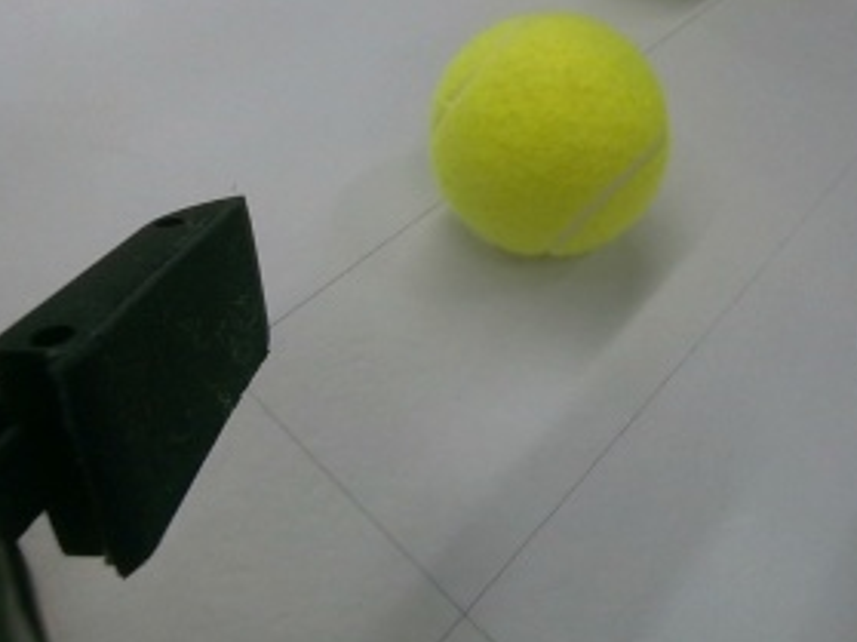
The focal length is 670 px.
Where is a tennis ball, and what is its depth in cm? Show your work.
Location: (548, 105)
Endpoints: (431, 135), (668, 135)
Size in the image = 668 - 431 = 237 px
Actual size ≈ 6.1 cm
Distance = focal length × actual size / size in the image = 670 × 6.1 / 237 = 17.2 cm
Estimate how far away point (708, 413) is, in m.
0.17
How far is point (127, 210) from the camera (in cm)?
21.0
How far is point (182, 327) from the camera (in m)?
0.07
